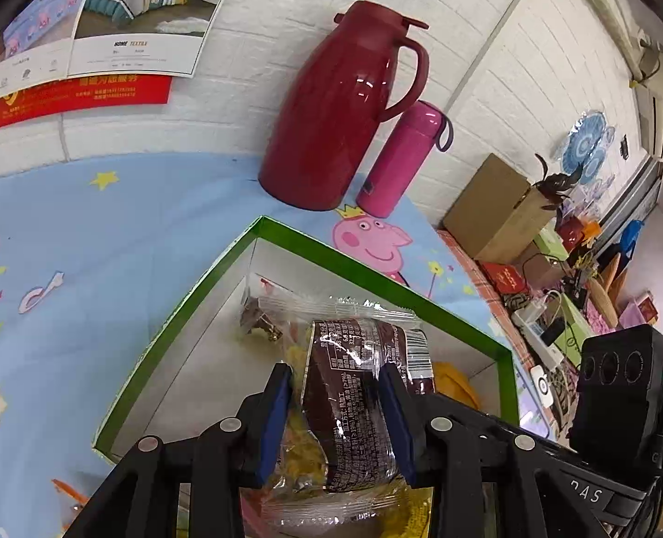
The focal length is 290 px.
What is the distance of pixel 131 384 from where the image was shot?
0.110 metres

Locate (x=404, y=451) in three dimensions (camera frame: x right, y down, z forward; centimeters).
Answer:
(2.1, 5.2, 6.7)

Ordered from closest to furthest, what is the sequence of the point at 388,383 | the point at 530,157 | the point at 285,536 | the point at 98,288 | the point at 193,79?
the point at 388,383
the point at 285,536
the point at 98,288
the point at 193,79
the point at 530,157

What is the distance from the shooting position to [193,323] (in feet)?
0.577

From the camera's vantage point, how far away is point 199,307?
17.9 cm

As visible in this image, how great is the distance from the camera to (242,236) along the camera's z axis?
20.5 centimetres

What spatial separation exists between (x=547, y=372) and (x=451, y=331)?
1.619 feet

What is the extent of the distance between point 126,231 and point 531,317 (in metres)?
0.798

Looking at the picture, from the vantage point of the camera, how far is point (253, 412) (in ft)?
0.260

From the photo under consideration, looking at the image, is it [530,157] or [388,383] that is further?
[530,157]

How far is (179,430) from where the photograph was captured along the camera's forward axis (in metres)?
0.152

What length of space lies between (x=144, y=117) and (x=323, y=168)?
0.930 feet

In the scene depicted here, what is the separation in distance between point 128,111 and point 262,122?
0.215 m

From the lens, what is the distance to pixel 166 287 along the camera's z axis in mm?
226

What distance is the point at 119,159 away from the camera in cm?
32.0

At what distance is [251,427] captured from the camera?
7.2 cm

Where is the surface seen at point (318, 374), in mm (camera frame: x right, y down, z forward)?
(-5, 41, 105)

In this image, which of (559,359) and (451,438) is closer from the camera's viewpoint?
(451,438)

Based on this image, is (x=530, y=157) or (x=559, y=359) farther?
(x=530, y=157)

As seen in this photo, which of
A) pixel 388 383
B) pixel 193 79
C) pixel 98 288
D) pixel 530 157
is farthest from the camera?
pixel 530 157

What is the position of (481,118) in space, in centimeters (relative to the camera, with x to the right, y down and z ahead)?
(32.7, -34.4, 50.6)

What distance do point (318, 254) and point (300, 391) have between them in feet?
0.484

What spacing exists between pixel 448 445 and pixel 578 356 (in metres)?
0.853
